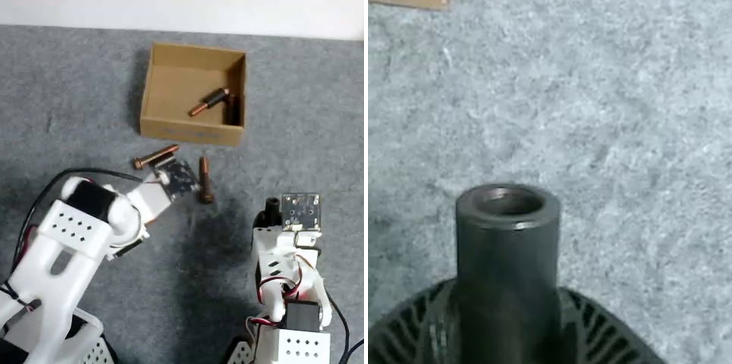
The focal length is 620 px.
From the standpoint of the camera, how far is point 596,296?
0.592 feet

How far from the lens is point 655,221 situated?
19.4 centimetres

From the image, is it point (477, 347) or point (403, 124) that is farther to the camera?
point (403, 124)

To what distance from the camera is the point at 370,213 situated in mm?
187

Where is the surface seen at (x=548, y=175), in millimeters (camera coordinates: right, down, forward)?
(0, -2, 200)

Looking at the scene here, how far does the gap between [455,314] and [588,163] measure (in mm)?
96

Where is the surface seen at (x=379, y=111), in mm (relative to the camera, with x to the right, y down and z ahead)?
(-57, -23, 206)

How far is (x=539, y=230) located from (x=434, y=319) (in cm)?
2.5

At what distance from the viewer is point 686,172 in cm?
20.4

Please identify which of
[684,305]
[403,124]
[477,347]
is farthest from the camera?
[403,124]

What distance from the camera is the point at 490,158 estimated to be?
20.1 centimetres

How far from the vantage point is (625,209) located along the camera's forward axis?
0.196 meters

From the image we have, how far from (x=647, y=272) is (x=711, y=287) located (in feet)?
0.064

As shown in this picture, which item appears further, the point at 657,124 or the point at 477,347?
the point at 657,124

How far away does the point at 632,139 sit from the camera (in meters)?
0.209

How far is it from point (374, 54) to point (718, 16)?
13.1cm

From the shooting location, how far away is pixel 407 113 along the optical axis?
207 mm

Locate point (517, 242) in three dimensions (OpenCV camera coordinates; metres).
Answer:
(-0.006, 0.011, 0.110)

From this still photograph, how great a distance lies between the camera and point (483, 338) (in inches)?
4.60

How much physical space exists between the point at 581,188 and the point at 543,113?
0.104 ft

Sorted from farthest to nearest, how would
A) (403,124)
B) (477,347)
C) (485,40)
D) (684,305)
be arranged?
1. (485,40)
2. (403,124)
3. (684,305)
4. (477,347)

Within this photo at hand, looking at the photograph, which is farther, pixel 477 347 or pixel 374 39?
pixel 374 39
